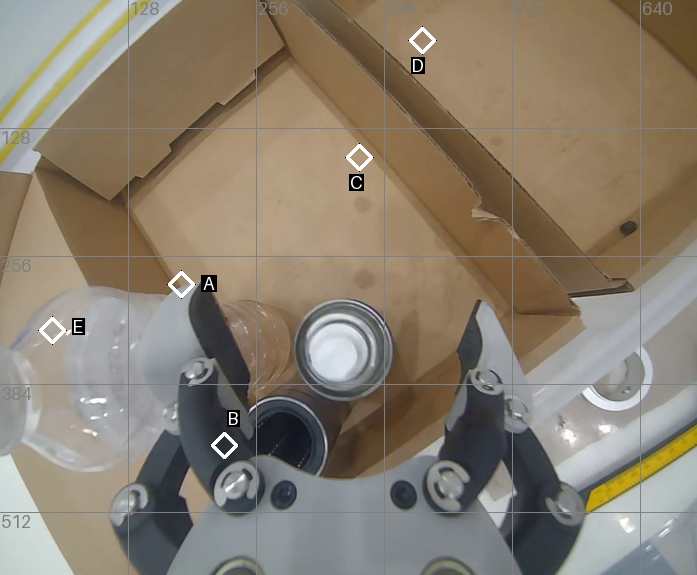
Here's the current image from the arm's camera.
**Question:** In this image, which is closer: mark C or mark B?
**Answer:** Mark B

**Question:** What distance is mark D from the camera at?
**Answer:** Around 22.6 centimeters

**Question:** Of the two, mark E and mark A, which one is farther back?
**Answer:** Mark A

